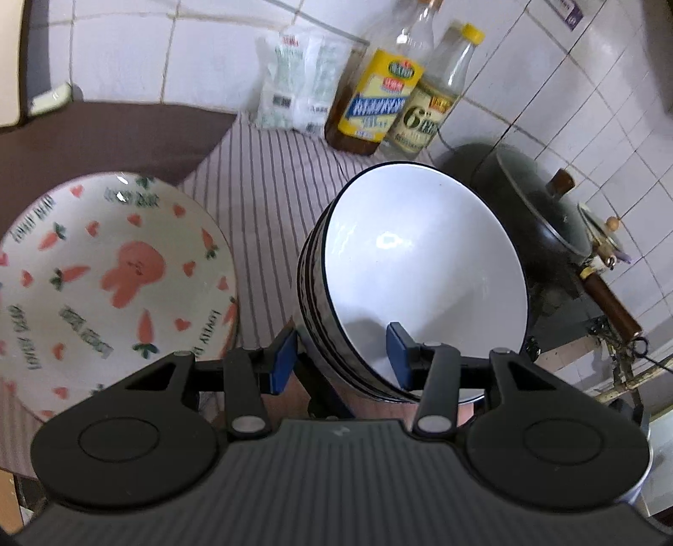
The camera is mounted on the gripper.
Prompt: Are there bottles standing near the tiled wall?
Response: Yes, there are bottles near the tiled wall.

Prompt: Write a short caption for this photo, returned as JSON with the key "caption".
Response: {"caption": "A black gripper holding a dark-rimmed white dish in a tiled kitchen"}

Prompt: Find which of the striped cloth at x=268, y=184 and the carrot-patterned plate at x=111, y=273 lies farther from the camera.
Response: striped cloth

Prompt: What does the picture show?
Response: A black two-fingered gripper is at a white dish with a dark rim on a kitchen counter, with a patterned plate to the left and bottles and a lidded pan behind.

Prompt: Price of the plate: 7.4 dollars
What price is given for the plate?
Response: The price given for the plate is 7.4 dollars.

